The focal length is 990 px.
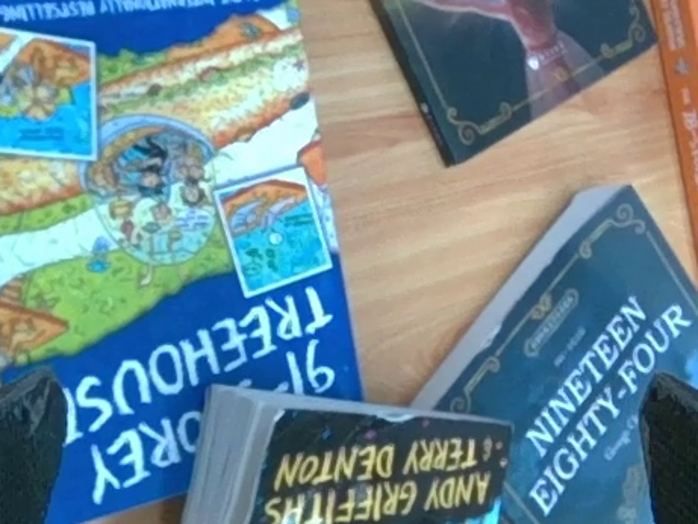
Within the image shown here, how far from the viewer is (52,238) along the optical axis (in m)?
0.303

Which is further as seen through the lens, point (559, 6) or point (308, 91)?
point (559, 6)

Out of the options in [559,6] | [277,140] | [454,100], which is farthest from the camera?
[559,6]

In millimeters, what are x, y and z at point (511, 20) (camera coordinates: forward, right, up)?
(440, 72, 108)

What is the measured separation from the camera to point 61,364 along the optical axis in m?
0.302

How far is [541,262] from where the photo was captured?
434 millimetres

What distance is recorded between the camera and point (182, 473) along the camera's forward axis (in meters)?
0.323

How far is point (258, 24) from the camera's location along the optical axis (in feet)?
1.160

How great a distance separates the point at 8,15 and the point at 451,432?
0.675ft

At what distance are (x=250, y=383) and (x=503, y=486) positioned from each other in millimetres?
129

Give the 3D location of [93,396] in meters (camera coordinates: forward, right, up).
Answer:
(0.307, -0.080, -0.042)

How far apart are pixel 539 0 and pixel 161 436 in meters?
0.264

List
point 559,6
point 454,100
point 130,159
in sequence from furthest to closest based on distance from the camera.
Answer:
1. point 559,6
2. point 454,100
3. point 130,159

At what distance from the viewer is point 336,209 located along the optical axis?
39.3 centimetres

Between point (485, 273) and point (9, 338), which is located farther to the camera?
point (485, 273)

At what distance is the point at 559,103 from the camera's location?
44.9 centimetres

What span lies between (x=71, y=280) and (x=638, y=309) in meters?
0.264

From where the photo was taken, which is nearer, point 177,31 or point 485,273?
point 177,31

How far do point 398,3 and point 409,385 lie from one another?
6.22 inches

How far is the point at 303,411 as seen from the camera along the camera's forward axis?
0.312 meters

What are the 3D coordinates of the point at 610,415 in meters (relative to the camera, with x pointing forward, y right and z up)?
(0.441, 0.118, -0.069)

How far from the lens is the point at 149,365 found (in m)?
0.319

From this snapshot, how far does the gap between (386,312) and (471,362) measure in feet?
0.132
